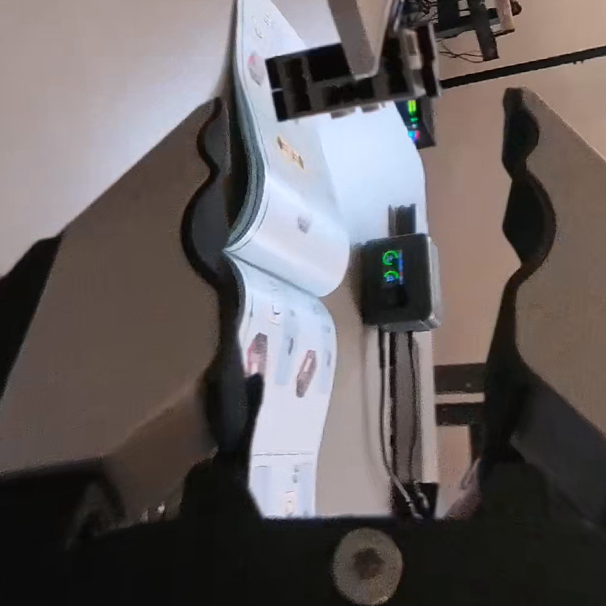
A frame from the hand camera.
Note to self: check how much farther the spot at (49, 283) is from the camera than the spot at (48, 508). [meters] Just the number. 0.021
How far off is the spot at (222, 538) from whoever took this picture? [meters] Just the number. 0.060
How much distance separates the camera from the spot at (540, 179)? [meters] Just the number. 0.099
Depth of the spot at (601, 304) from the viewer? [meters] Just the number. 0.079
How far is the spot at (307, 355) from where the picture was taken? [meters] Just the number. 0.367
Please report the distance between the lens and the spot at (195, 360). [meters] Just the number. 0.078
